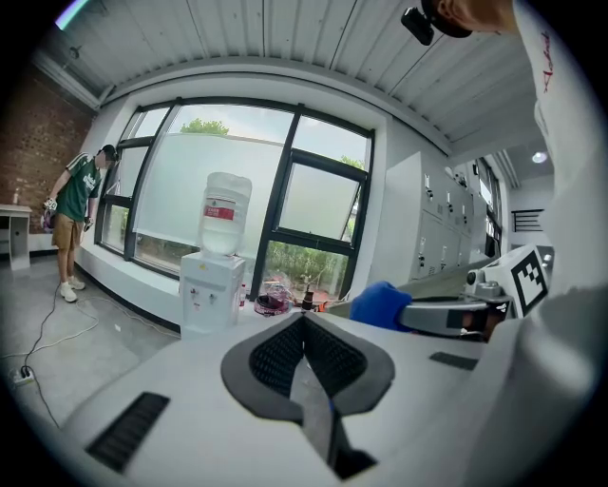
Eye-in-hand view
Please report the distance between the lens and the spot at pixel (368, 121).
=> 132 centimetres
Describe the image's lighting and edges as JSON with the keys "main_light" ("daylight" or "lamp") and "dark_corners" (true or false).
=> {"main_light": "daylight", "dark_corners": true}
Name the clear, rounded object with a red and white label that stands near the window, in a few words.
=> A large water bottle
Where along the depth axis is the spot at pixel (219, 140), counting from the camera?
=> 125 centimetres
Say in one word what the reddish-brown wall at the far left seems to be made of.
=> Brick
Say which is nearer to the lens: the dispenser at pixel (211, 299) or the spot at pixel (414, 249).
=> the dispenser at pixel (211, 299)
